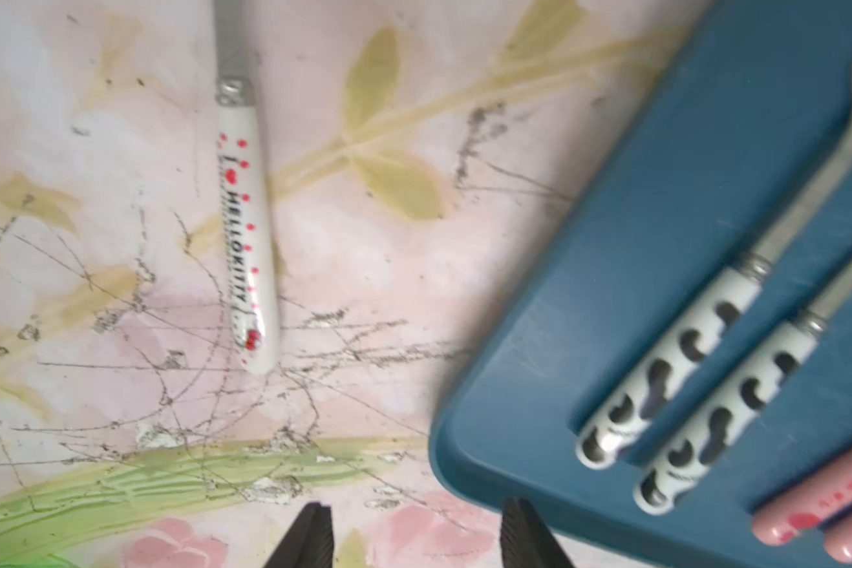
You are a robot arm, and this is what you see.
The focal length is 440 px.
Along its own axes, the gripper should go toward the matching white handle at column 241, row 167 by 4.6 centimetres to the left and 6.2 centimetres up.
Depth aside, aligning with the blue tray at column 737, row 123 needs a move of 8.4 centimetres to the right and 7.1 centimetres up.
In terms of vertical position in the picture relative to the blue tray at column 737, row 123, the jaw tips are further down.
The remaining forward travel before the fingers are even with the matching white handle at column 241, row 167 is 5.1 centimetres.
